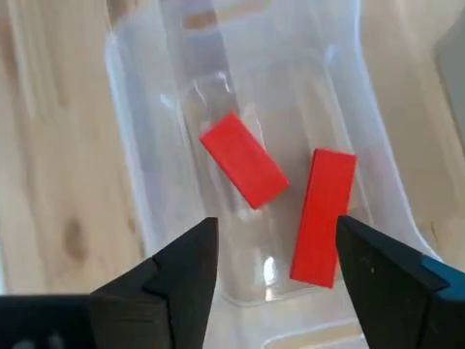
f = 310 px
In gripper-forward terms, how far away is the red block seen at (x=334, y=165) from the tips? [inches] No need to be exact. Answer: 4 in
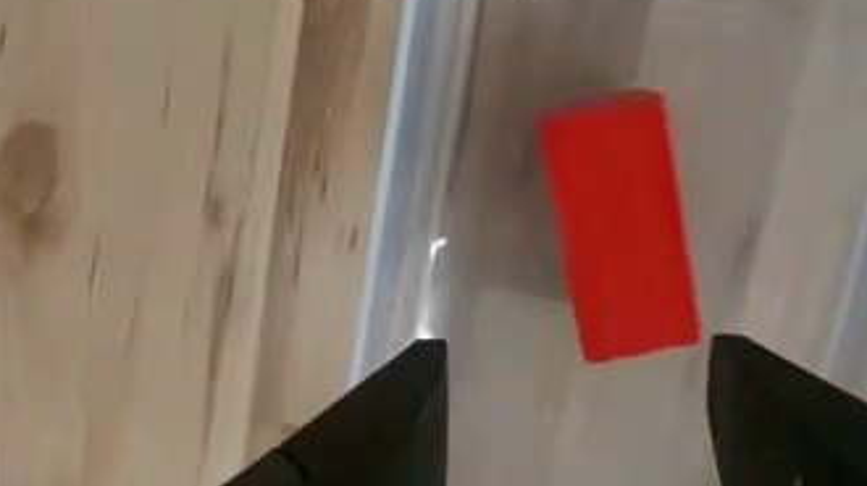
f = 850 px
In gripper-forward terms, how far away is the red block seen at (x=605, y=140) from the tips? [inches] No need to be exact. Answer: 4 in
